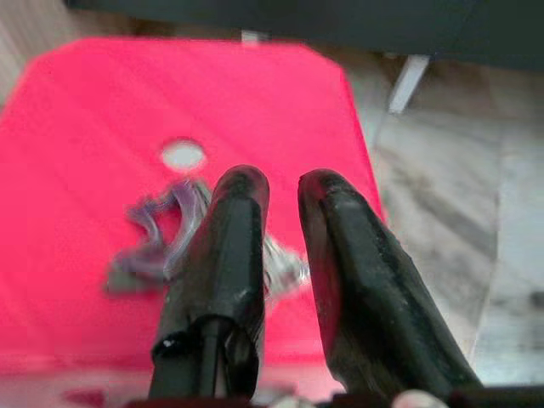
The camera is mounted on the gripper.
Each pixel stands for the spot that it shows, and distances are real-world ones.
### What's the distance between pixel (383, 104) and pixel (236, 72)?
75.9 cm

### nearer the camera? pixel (336, 215) or pixel (325, 150)
pixel (336, 215)

### Find the depth of pixel (236, 72).
29.9 cm

### distance from camera to pixel (383, 104)?
95.8 cm

### From this vantage point, how far off is pixel (99, 62)?
29.5 cm

### Measure how far pixel (325, 150) and pixel (70, 251) are from each other.
17.8 cm

### In the actual world, pixel (99, 62) is how far from pixel (268, 109)?
15.4 cm

